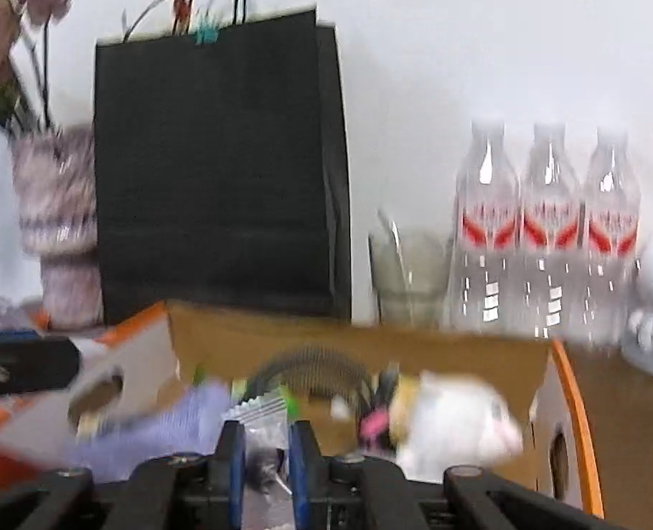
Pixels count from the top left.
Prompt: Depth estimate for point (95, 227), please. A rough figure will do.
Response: 23 in

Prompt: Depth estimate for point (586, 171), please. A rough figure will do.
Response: 19 in

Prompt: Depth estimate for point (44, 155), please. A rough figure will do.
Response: 21 in

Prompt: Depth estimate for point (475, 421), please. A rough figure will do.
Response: 10 in

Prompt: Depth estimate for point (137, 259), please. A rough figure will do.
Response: 21 in

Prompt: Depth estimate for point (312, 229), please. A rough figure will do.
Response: 19 in

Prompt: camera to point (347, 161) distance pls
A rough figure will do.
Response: 22 in

